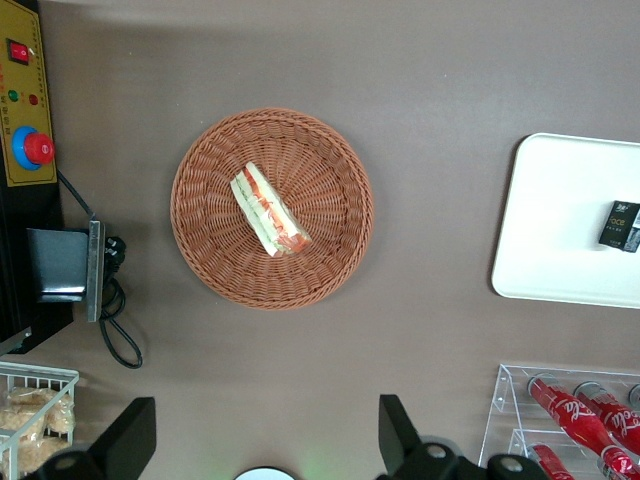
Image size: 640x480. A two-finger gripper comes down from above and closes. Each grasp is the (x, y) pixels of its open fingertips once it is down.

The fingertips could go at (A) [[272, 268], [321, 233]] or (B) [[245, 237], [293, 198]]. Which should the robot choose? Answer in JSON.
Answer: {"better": "B", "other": "slips"}

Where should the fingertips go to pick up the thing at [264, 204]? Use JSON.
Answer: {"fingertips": [[247, 236], [289, 197]]}

